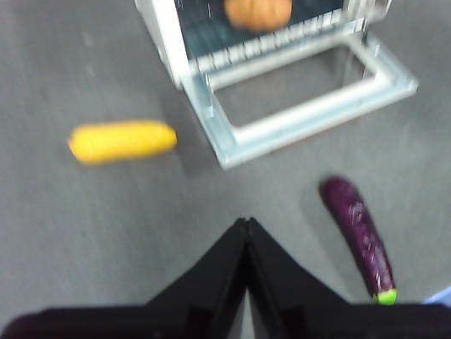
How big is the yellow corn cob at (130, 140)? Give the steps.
Physical size: about 13.4 cm
Opposite edges: (69, 146), (175, 137)
Apparent size = sqrt((175 - 69)^2 + (146 - 137)^2) = 106 px
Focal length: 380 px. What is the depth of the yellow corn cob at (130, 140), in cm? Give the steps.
Distance from the camera = focal length * physical size / apparent size = 380 * 13.4 / 106 = 48.0 cm
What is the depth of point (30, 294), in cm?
44.9
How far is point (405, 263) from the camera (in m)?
0.46
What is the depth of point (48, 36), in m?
0.63
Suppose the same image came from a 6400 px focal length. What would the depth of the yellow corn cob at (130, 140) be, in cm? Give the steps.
Distance from the camera = focal length * physical size / apparent size = 6400 * 13.4 / 106 = 809.1 cm
